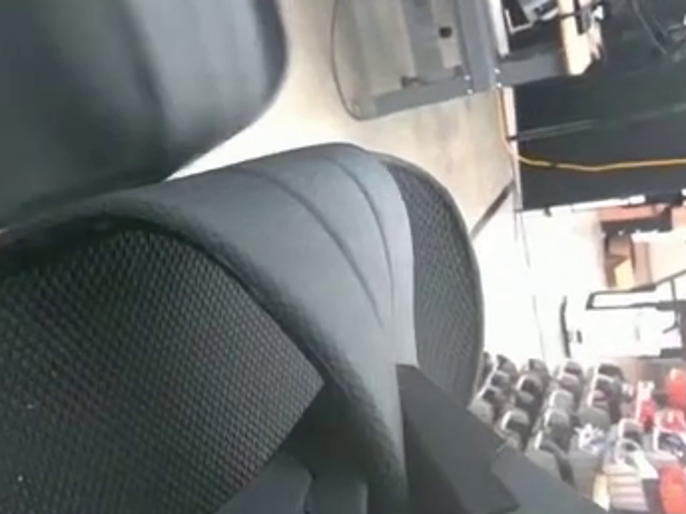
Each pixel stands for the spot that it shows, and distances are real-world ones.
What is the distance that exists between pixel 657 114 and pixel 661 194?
51.3cm

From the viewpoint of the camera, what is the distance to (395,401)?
89 mm

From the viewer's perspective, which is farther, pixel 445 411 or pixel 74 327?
pixel 74 327

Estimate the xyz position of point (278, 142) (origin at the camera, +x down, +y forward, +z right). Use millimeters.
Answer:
(-354, 2009, -202)

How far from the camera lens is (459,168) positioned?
3468 mm

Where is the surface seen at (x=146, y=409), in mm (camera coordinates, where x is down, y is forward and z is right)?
(30, 126, -39)

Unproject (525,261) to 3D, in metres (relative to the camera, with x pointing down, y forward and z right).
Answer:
(0.037, 4.409, 1.225)

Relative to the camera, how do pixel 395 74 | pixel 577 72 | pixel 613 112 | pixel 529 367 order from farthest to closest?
pixel 613 112, pixel 529 367, pixel 395 74, pixel 577 72

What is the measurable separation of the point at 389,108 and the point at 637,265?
3615 mm

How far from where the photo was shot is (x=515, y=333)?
4.079 m

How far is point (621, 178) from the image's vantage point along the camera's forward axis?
4.180 metres

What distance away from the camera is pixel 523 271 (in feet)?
14.400

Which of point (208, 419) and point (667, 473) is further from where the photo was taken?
point (667, 473)

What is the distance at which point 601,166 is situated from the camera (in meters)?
4.201

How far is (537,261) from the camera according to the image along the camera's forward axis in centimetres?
463.2

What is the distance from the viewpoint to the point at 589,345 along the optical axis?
5.291 m

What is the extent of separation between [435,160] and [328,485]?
10.366ft

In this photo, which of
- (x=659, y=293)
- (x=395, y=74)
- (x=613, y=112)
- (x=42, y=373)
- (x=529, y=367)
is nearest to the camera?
(x=42, y=373)

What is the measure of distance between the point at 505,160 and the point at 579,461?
2.304 metres

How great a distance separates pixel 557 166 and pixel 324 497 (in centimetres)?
451.0

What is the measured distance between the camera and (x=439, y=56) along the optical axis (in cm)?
245.0

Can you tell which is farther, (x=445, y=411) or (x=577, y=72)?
(x=577, y=72)

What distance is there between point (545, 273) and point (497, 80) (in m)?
2.747
